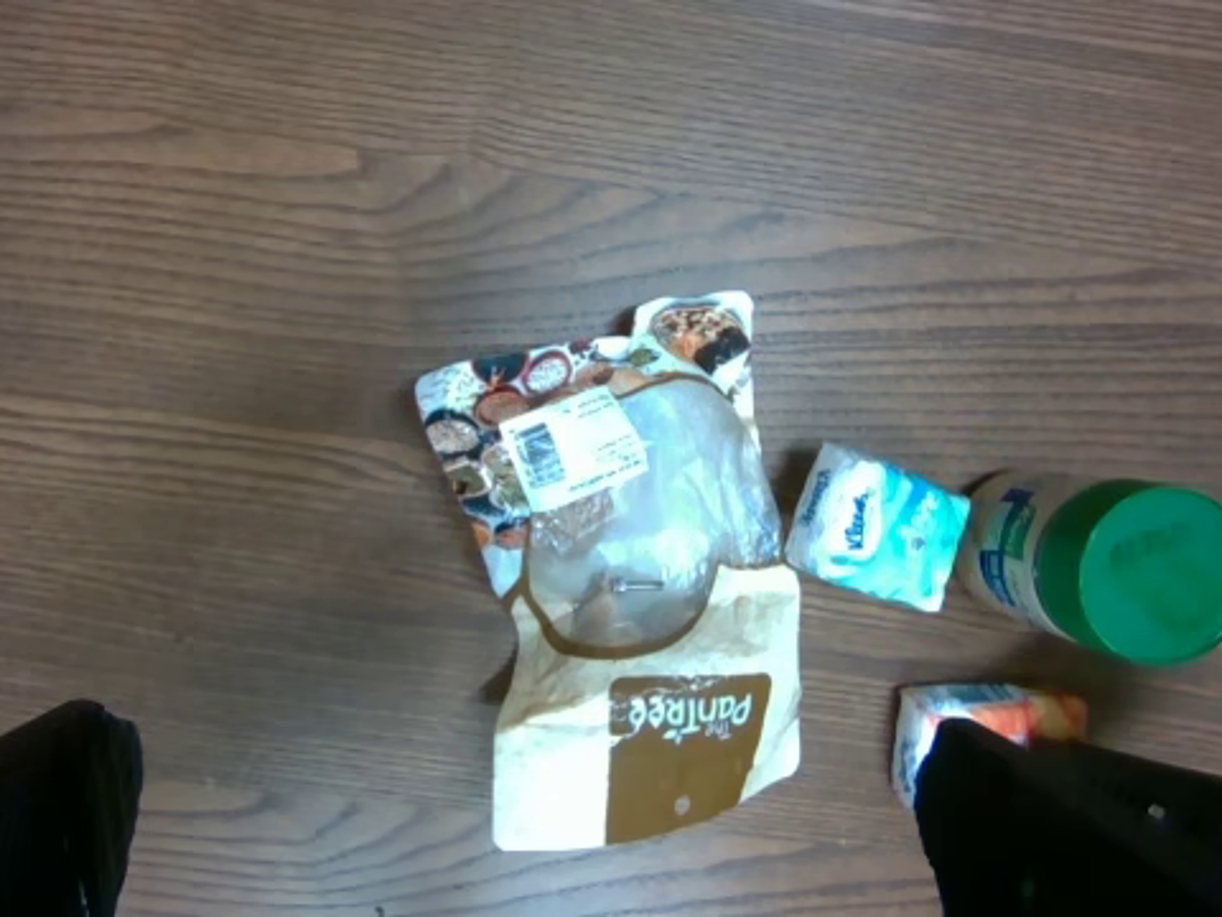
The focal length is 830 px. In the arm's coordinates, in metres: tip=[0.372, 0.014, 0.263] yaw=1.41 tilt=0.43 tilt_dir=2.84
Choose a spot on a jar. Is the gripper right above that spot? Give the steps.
Jar: at (1111, 559)
Where the gripper would land: (481, 525)
Offset right in the picture ≈ 0.224 m
Offset up in the picture ≈ -0.006 m
Picture right, in the arm's axes = (cos(yaw), sin(yaw)) = (cos(1.41), sin(1.41)) = (0.160, 0.987)
Picture up, in the arm's axes = (-sin(yaw), cos(yaw)) = (-0.987, 0.160)
Move = offset right × picture right + offset up × picture up = 0.224 × (0.160, 0.987) + (-0.006) × (-0.987, 0.160) = (0.042, 0.220) m
Goal = tip + move = (0.372, 0.014) + (0.042, 0.220) = (0.414, 0.234) m
Length of the move = √(0.042² + 0.220²) = 0.224 m
Lined up (within 0.02 m)? 0.224 ≥ 0.02, so no
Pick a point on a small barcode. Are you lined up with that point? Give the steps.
Small barcode: at (546, 469)
Where the gripper would land: (481, 525)
Offset right in the picture ≈ 0.024 m
Offset up in the picture ≈ 0.022 m
Picture right, in the arm's axes = (cos(yaw), sin(yaw)) = (cos(1.41), sin(1.41)) = (0.160, 0.987)
Picture up, in the arm's axes = (-sin(yaw), cos(yaw)) = (-0.987, 0.160)
Move = offset right × picture right + offset up × picture up = 0.024 × (0.160, 0.987) + 0.022 × (-0.987, 0.160) = (-0.018, 0.027) m
Goal = tip + move = (0.372, 0.014) + (-0.018, 0.027) = (0.354, 0.041) m
Length of the move = √((-0.018)² + 0.027²) = 0.032 m
Lined up (within 0.02 m)? 0.032 ≥ 0.02, so no
